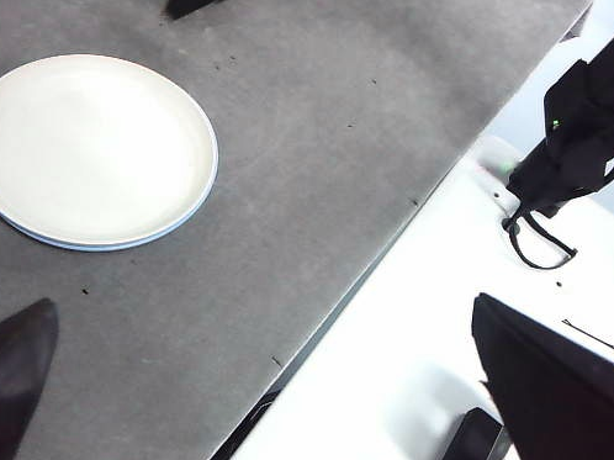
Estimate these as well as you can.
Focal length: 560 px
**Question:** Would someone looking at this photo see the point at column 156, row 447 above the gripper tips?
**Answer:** No.

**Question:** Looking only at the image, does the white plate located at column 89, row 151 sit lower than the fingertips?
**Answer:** No.

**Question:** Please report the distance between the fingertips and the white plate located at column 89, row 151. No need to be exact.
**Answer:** Around 16 inches to the white plate located at column 89, row 151.

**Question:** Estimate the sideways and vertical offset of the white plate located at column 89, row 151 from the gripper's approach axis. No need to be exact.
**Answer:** The sideways and vertical offset from the gripper's axis to the white plate located at column 89, row 151 is 6 inches left and 3 inches down.

